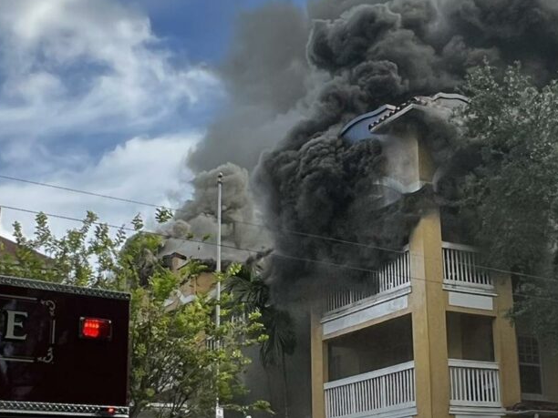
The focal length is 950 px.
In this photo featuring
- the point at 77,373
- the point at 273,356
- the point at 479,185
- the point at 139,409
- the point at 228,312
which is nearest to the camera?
the point at 77,373

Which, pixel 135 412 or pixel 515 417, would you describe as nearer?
pixel 135 412

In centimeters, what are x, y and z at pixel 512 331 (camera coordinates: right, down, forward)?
(597, 312, 2396)

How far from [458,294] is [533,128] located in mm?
4497

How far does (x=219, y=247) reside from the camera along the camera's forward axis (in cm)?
1787

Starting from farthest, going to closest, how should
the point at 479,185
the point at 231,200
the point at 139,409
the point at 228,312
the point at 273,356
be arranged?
the point at 231,200
the point at 273,356
the point at 479,185
the point at 228,312
the point at 139,409

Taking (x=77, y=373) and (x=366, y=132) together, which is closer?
(x=77, y=373)

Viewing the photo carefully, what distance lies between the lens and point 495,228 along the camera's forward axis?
23175 millimetres

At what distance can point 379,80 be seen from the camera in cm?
3311

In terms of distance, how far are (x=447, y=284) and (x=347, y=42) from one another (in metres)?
15.7

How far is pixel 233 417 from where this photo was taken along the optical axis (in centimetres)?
3433

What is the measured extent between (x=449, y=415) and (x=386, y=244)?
4.86 m

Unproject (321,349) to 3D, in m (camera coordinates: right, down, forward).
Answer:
(1.22, 4.00, 27.00)

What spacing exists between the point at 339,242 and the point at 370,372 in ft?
12.0

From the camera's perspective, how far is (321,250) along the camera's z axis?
88.1ft

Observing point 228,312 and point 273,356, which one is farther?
point 273,356

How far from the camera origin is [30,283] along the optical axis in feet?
17.5

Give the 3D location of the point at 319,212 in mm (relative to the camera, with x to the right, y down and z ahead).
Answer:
(1173, 112, 27251)

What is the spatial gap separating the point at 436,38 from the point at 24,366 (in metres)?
34.9

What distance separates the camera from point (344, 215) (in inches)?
1048

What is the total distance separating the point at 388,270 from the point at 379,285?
1.67ft

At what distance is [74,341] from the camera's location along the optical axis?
5371 millimetres

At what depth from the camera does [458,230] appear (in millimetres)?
24512
